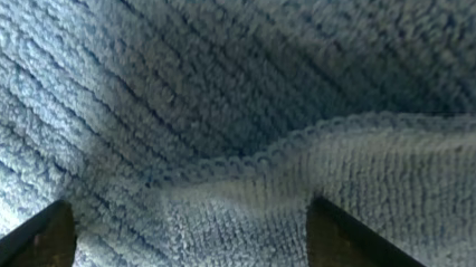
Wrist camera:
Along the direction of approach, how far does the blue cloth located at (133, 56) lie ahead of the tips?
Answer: 1.2 centimeters.
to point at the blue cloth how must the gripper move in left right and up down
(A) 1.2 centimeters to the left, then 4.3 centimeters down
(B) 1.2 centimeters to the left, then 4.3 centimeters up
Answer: B
